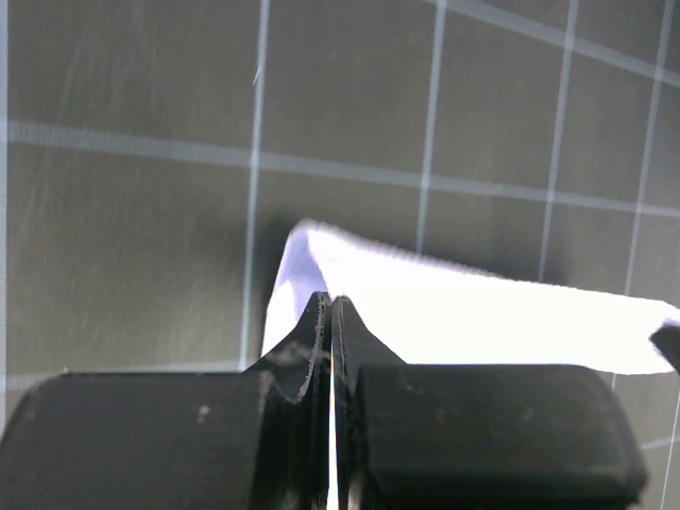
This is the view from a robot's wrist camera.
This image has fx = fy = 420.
How far does pixel (222,228) lie from the point of view of this shot? Roughly is fine. Spell it out.

Two hundred eight millimetres

Does pixel (537,62) appear deeper in the image than pixel (256,316)? Reply YES or NO.

YES

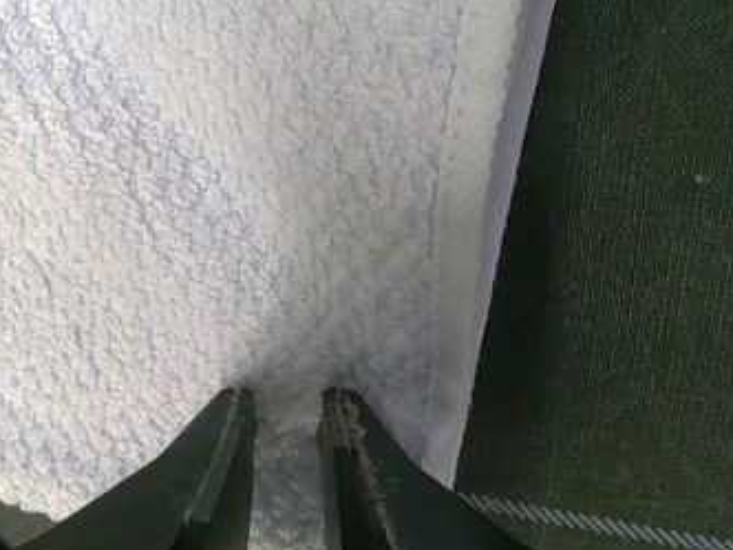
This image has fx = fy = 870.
How far does pixel (537,407) lie from the point of view of this shot? Roughly is fine. Spell it out.

One hundred forty-four millimetres

